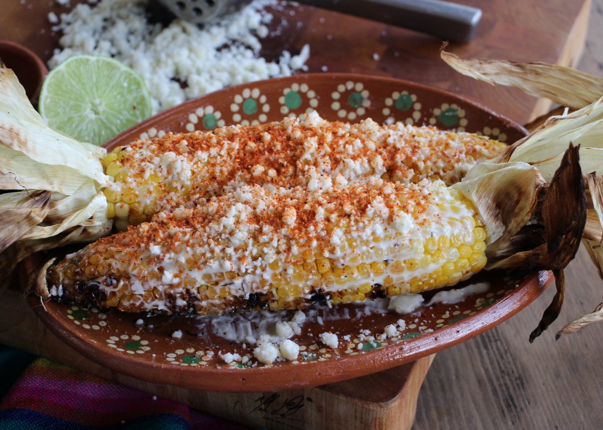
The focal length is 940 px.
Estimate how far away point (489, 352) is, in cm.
42.0
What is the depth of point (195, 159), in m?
0.383
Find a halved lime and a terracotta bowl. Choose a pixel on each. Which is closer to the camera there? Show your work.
Halved lime: pixel (93, 98), depth ≈ 46.6 cm
Terracotta bowl: pixel (349, 323), depth ≈ 37.5 cm
Comparison: 37.5 < 46.6
Closer: terracotta bowl
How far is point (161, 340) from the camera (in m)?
0.368
